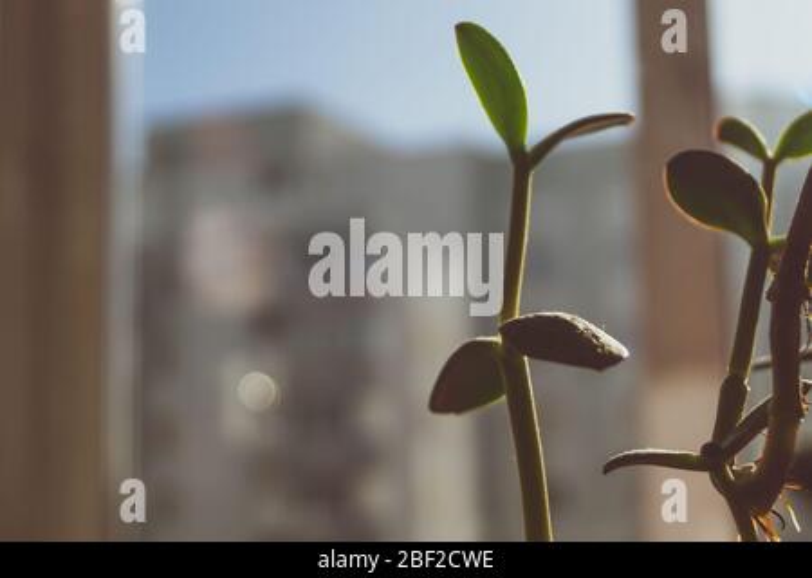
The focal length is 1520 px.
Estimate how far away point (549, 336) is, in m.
0.245
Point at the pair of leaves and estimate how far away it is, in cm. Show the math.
Pixel: (531, 342)
Edges: (432, 392), (603, 331)
Size in the image = √((603 − 432)² + (392 − 331)²) = 182 px
Real size ≈ 3.0 cm
Depth = focal length × real size / size in the image = 1520 × 3.0 / 182 = 25.1 cm
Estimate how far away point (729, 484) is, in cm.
25.9
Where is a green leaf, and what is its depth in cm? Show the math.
Pixel: (495, 83)
Edges: (468, 22), (524, 147)
Size in the image = √((524 − 468)² + (147 − 22)²) = 137 px
Real size ≈ 2.5 cm
Depth = focal length × real size / size in the image = 1520 × 2.5 / 137 = 27.7 cm
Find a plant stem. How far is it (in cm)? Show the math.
Pixel: (522, 372)
Edges: (515, 159), (533, 539)
Size in the image = √((533 − 515)² + (539 − 159)²) = 380 px
Real size ≈ 6.7 cm
Depth = focal length × real size / size in the image = 1520 × 6.7 / 380 = 26.8 cm
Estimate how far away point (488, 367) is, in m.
0.276
